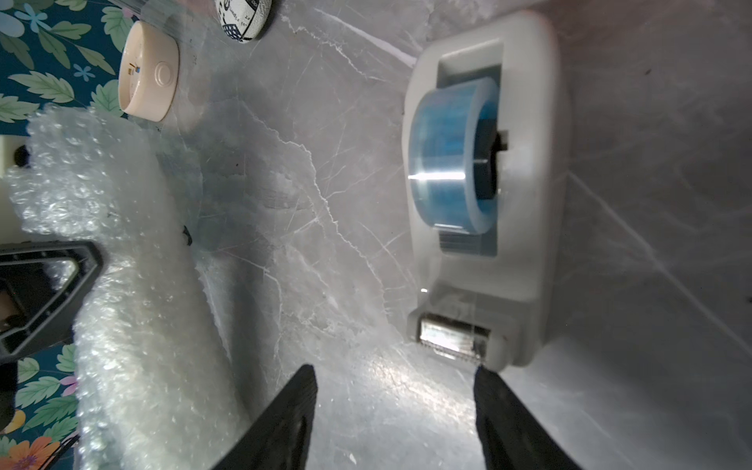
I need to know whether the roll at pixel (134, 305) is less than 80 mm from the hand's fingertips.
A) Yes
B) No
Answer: B)
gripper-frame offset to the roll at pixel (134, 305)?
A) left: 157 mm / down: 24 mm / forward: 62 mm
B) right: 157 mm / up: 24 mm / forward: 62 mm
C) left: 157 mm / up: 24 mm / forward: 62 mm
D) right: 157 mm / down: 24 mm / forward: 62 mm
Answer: A)
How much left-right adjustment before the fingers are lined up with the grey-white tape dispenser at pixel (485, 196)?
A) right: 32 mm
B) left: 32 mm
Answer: A)
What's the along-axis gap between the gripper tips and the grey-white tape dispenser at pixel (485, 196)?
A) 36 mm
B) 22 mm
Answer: B)
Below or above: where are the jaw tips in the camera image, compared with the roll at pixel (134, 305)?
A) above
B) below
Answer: B)
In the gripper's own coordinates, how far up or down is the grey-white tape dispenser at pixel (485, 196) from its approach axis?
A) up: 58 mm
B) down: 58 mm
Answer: A)
